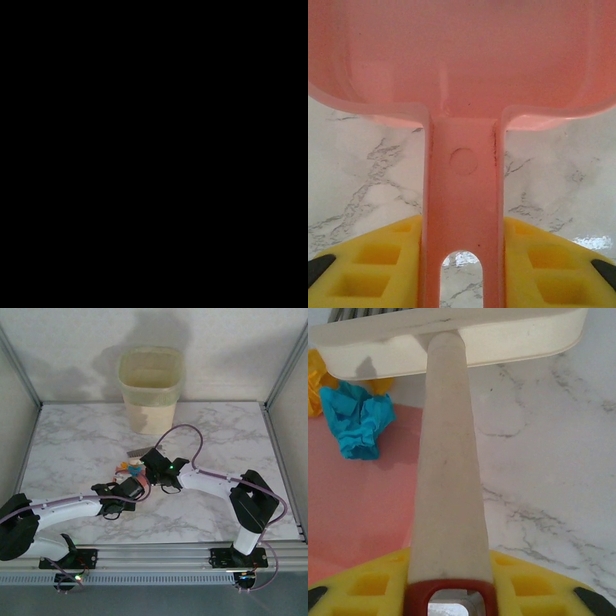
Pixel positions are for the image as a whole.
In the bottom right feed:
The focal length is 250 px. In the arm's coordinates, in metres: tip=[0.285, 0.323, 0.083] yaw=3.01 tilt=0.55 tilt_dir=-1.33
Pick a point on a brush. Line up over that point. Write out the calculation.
Brush: at (447, 436)
Going straight down, the gripper lands at: (451, 561)
Error right in the picture ≈ -0.001 m
Error up in the picture ≈ 0.047 m
Picture right, in the arm's axes = (cos(yaw), sin(yaw)) = (cos(3.01), sin(3.01)) = (-0.991, 0.131)
Picture up, in the arm's axes = (-sin(yaw), cos(yaw)) = (-0.131, -0.991)
Move = error right · picture right + error up · picture up = -0.001 · (-0.991, 0.131) + 0.047 · (-0.131, -0.991) = (-0.005, -0.047) m
New position = tip + move = (0.285, 0.323) + (-0.005, -0.047) = (0.280, 0.276) m
Distance to move = √((-0.005)² + (-0.047)²) = 0.047 m
Lined up to begin with (within 0.02 m)? 0.047 ≥ 0.02, so no
